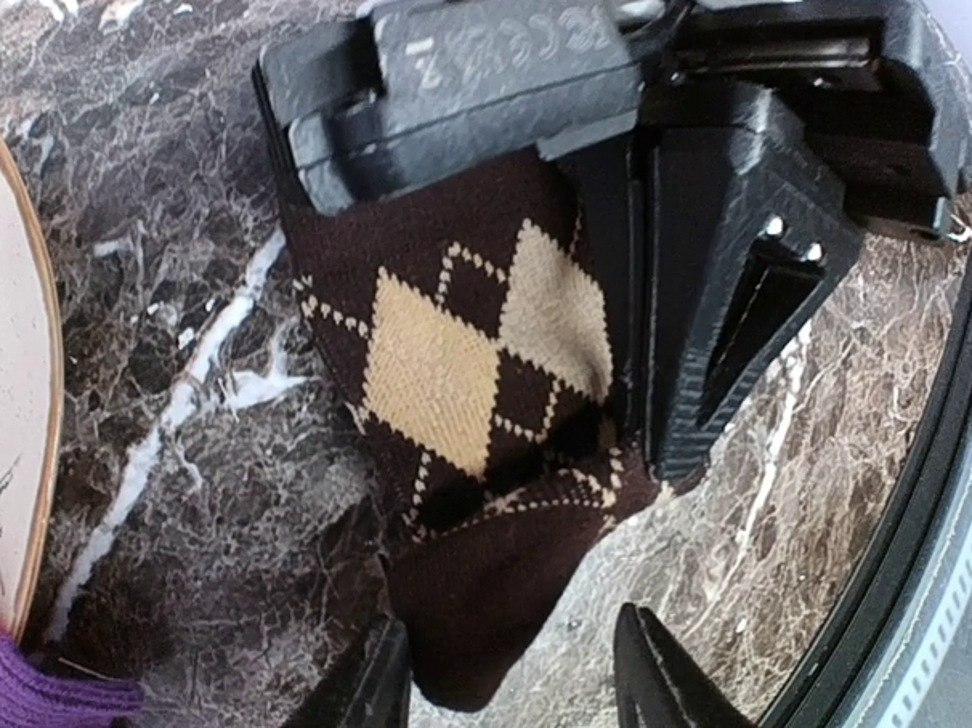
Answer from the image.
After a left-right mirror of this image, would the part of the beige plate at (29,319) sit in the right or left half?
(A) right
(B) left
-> (A)
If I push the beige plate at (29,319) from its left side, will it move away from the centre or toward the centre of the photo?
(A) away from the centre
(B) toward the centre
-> (B)
